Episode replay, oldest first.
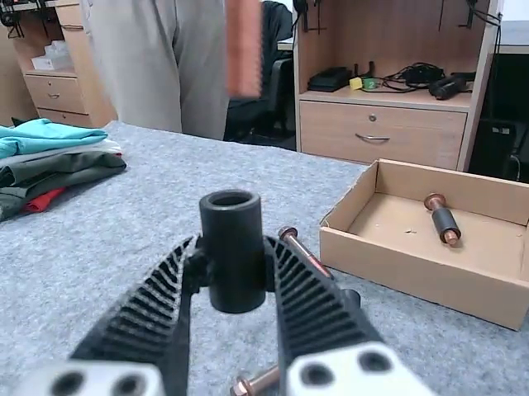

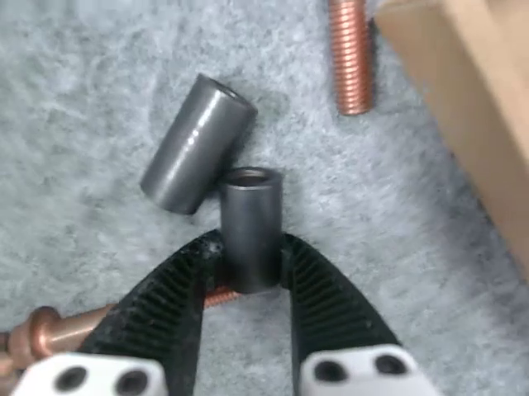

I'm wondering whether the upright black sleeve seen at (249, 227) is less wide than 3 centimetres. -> yes
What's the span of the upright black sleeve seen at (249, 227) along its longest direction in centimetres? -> 3.6 centimetres
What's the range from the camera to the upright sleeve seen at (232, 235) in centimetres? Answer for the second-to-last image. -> 11.5 centimetres
